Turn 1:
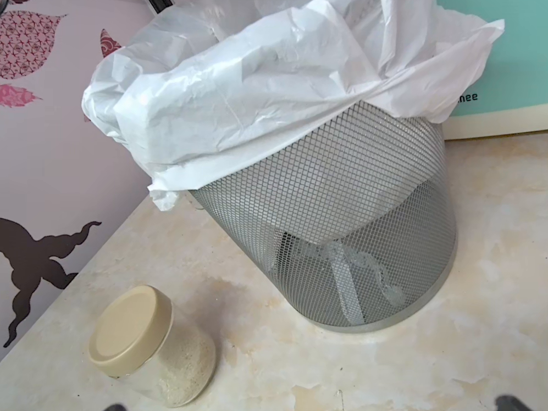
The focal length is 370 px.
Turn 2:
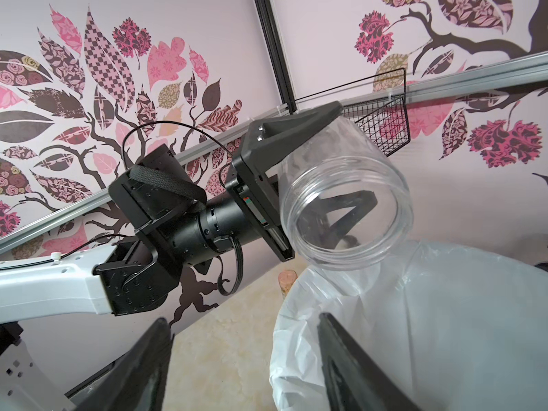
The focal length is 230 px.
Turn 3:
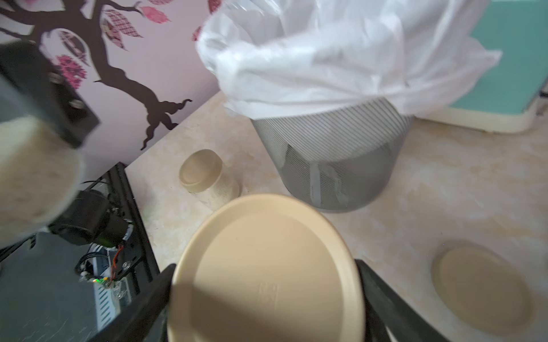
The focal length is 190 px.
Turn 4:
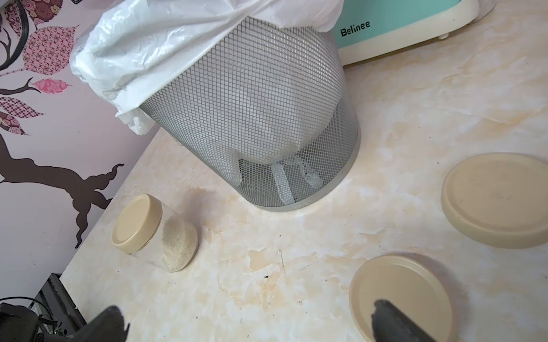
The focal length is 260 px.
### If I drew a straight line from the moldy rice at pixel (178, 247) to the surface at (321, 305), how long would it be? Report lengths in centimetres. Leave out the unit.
22.4

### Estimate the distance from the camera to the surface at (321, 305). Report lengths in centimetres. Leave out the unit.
28.5

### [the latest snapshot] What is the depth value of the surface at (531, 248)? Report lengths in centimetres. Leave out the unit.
23.6

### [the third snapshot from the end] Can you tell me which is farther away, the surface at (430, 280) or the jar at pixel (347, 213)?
surface at (430, 280)

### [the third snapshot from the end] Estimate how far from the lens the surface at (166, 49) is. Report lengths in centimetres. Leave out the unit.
55.4

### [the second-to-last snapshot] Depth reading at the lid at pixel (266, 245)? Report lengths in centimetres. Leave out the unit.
9.1

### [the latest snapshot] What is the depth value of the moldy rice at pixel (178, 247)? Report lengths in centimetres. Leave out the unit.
38.3

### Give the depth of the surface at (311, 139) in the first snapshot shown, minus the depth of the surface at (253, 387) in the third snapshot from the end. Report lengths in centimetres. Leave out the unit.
-28.4

